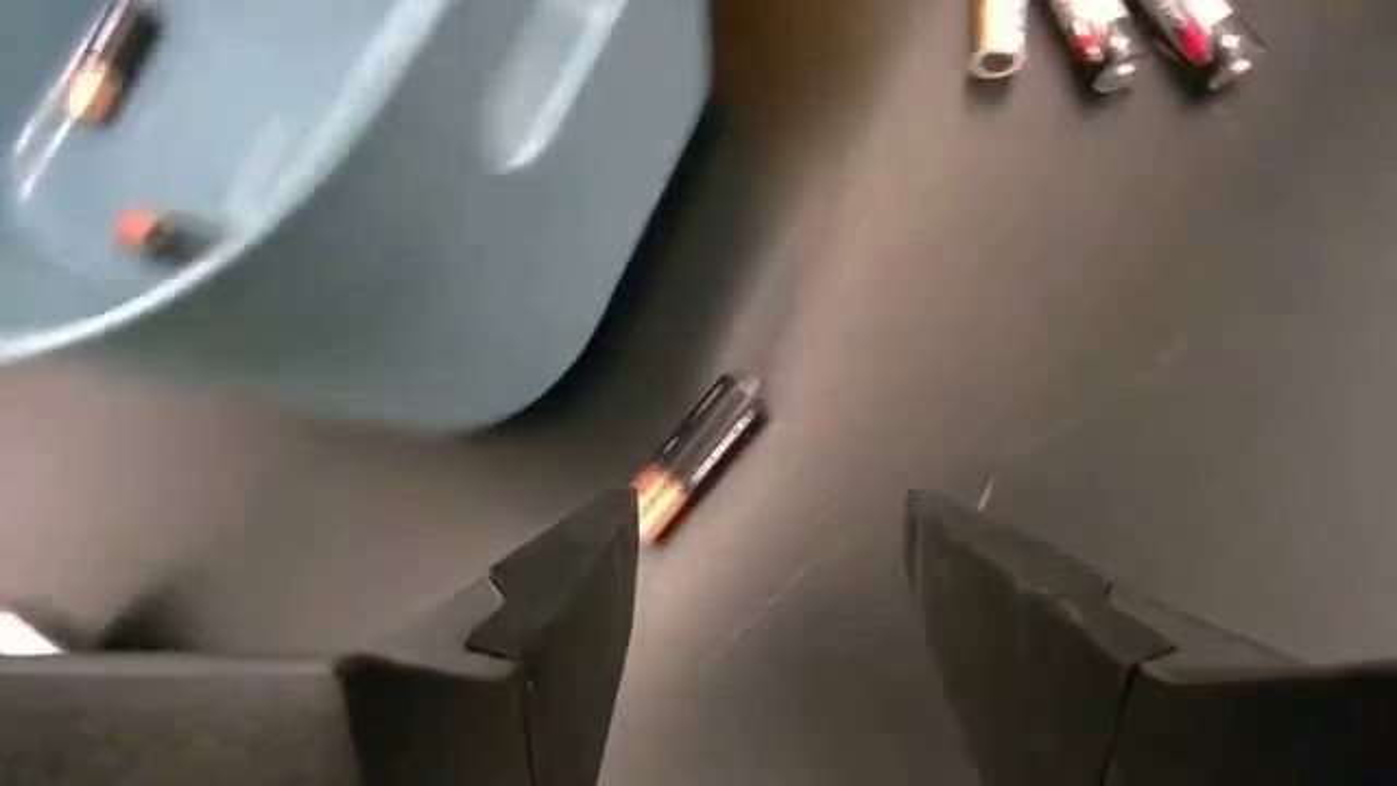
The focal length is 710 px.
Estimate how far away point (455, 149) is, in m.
0.11
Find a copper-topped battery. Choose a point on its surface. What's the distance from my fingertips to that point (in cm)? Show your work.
Where the fingertips would meet: at (770, 524), depth ~ 11.0 cm
Copper-topped battery: at (118, 44), depth ~ 27.6 cm
Forward = object depth - fingertip depth = 27.6 - 11.0 = 16.6 cm
Right of the fingertips ~ -24.1 cm
Down from the fingertips ~ -15.9 cm
Total distance = sqrt(forward**2 + right**2 + down**2) = sqrt(16.6**2 + (-24.1)**2 + (-15.9)**2) = 33.3 cm
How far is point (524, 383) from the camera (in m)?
0.18
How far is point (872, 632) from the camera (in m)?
0.19
